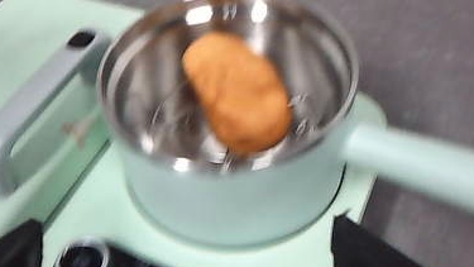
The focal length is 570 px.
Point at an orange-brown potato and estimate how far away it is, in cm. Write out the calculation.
Pixel: (239, 87)
Edge pixels: (202, 107), (277, 71)
Apparent span = sqrt((277 - 202)**2 + (107 - 71)**2) = 83 px
Real span ~ 5.1 cm
Distance from the camera = focal length * real span / apparent span = 570 * 5.1 / 83 = 35.0 cm
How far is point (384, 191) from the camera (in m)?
0.437
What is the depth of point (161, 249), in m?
0.364
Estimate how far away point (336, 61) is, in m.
0.339
